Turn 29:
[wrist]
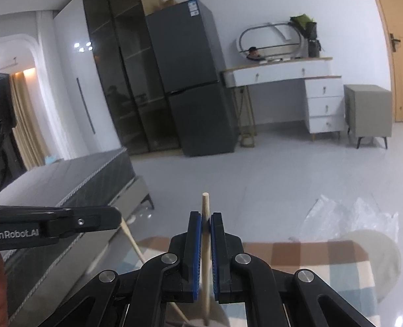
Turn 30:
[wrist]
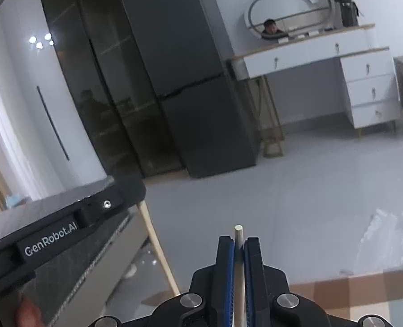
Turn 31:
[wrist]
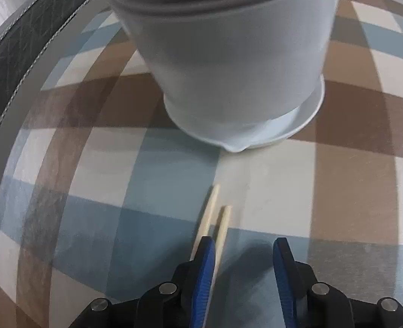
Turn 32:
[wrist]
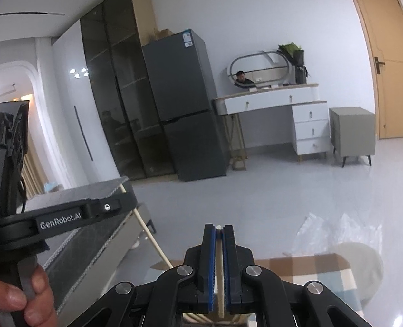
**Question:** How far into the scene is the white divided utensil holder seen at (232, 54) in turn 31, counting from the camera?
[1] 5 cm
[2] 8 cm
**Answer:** [2] 8 cm

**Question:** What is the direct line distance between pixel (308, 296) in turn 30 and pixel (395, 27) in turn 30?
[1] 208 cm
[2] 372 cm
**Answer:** [1] 208 cm

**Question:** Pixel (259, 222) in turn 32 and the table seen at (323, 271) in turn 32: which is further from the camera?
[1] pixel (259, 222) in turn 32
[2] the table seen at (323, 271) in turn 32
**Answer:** [1] pixel (259, 222) in turn 32

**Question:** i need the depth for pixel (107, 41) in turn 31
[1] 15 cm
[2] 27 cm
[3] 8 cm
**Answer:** [2] 27 cm

